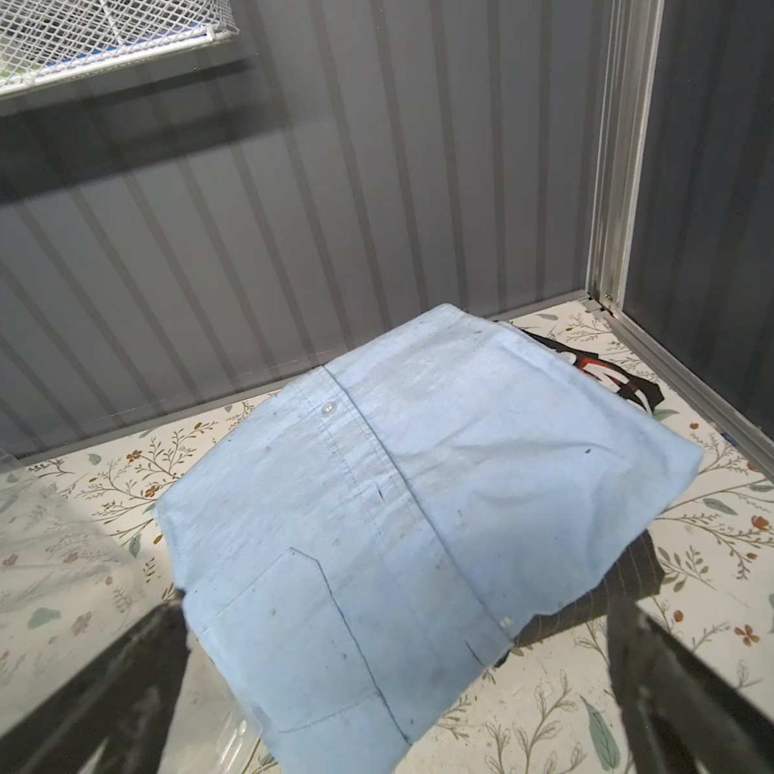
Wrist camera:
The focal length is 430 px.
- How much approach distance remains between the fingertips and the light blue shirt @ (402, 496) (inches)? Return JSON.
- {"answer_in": 5.2}
